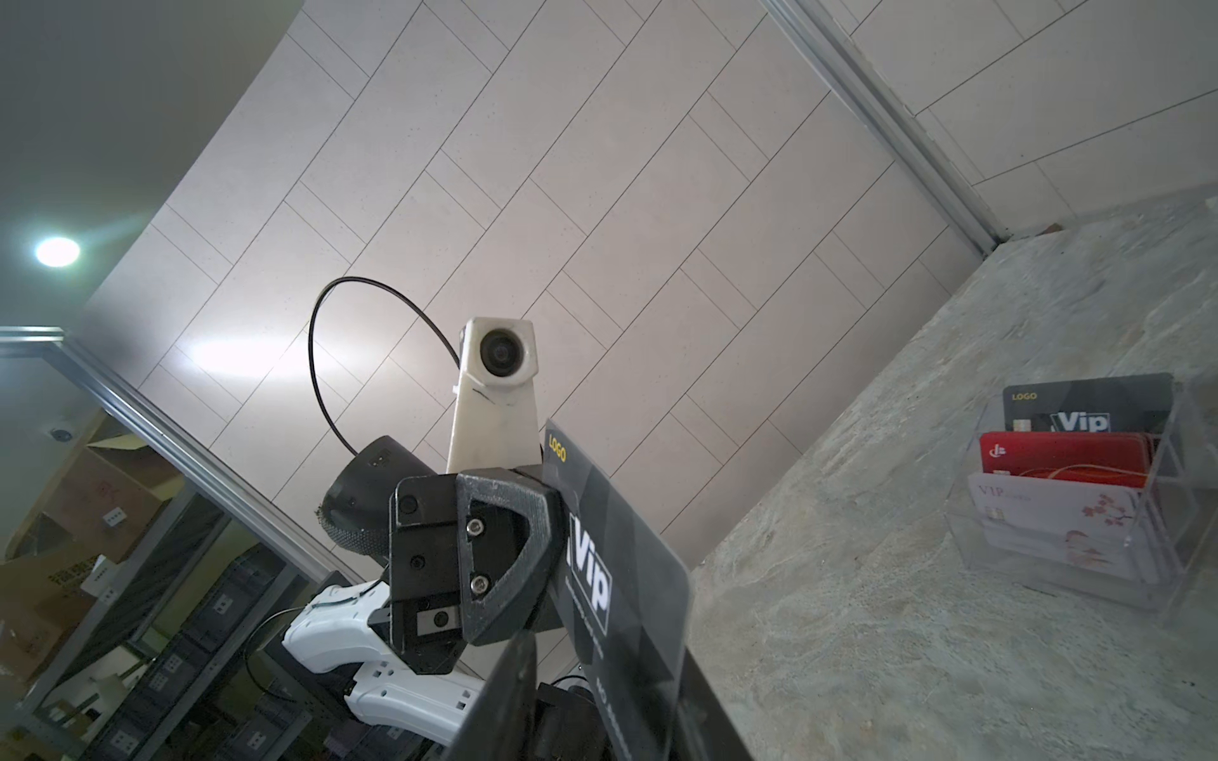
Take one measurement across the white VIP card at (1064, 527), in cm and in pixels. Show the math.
True size ≈ 5.5 cm
Edges: (1059, 562), (1071, 481)
Size in pixels = √((1071 - 1059)² + (562 - 481)²) = 82 px
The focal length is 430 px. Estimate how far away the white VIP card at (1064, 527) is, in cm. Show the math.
Depth = focal length × true size / size in pixels = 430 × 5.5 / 82 = 28.8 cm
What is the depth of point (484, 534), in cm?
17.5
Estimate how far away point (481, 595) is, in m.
0.167
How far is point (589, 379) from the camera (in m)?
0.677
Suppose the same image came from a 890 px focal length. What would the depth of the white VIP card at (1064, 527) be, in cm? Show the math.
Depth = focal length × true size / size in pixels = 890 × 5.5 / 82 = 59.7 cm
